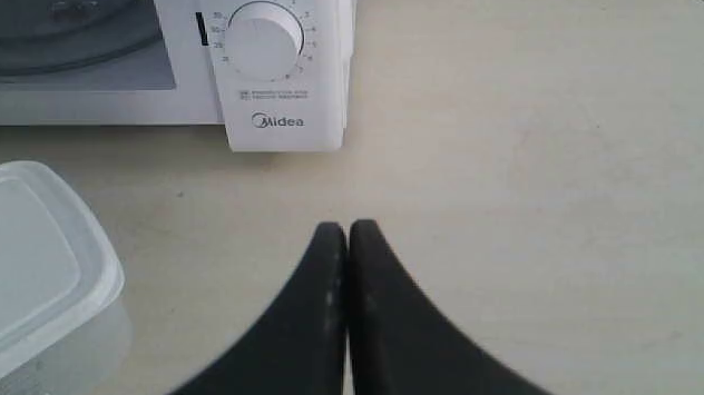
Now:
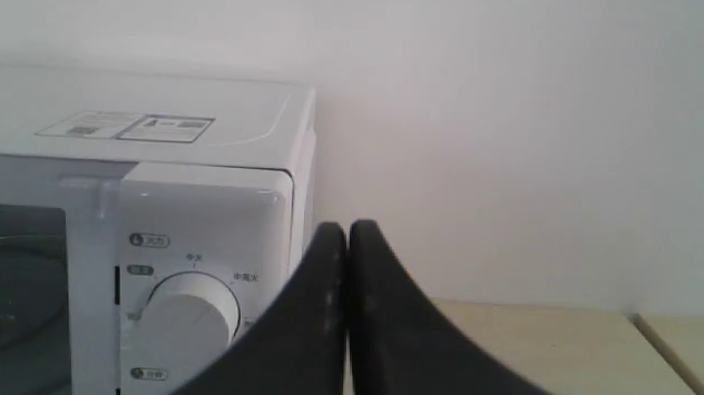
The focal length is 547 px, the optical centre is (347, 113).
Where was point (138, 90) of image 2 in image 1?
out of view
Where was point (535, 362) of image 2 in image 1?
[583, 21]
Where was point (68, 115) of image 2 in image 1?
out of view
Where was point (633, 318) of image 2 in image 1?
out of view
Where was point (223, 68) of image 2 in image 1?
out of view
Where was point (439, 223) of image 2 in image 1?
out of view
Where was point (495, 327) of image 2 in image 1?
[545, 0]
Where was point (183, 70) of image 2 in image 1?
out of view
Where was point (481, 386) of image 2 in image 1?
on the gripper
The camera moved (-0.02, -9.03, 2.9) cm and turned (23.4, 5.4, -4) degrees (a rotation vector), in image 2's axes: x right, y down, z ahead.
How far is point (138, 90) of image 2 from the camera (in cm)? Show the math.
Match in image 1: out of view, so can't triangulate
Depth by eye ≈ 47.8 cm
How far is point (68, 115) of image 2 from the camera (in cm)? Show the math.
Match in image 1: out of view, so can't triangulate
Depth by eye ≈ 37.7 cm
